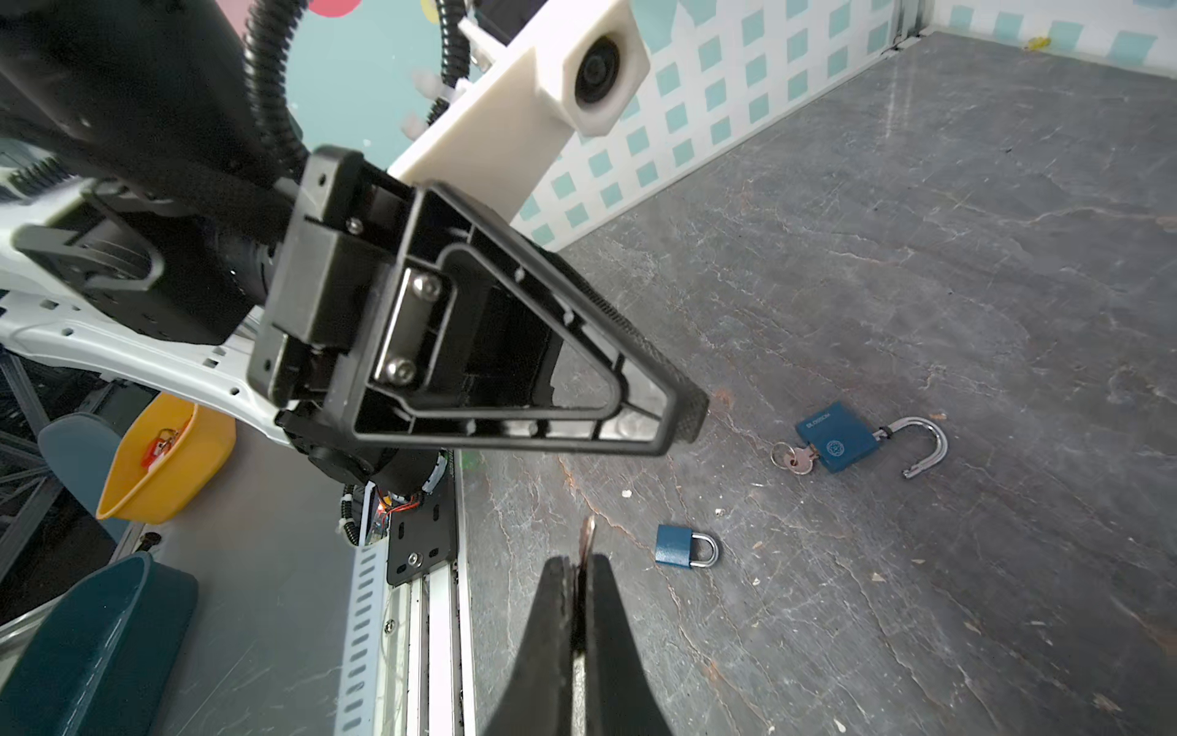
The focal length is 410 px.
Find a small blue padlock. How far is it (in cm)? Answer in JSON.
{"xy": [672, 550], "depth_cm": 29.0}
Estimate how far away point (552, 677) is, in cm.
6.2
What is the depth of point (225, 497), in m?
0.56
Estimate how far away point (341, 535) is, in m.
0.44
